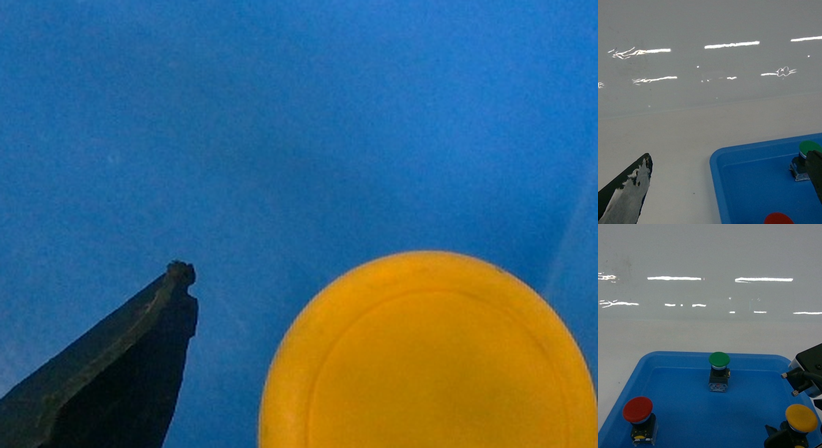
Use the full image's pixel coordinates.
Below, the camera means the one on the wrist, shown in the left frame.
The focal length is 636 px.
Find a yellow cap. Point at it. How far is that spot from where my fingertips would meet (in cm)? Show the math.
Where the fingertips would meet: pixel (449, 299), depth ~ 10.1 cm
Yellow cap: pixel (431, 390), depth ~ 7.1 cm
Ahead = object depth - fingertip depth = 7.1 - 10.1 = -3.0 cm
Right of the fingertips ~ -0.5 cm
Down from the fingertips ~ 0.4 cm
Total distance = sqrt(ahead**2 + right**2 + down**2) = sqrt((-3.0)**2 + (-0.5)**2 + 0.4**2) = 3.1 cm
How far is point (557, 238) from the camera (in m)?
0.154
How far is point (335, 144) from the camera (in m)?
0.155
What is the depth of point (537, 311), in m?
0.075
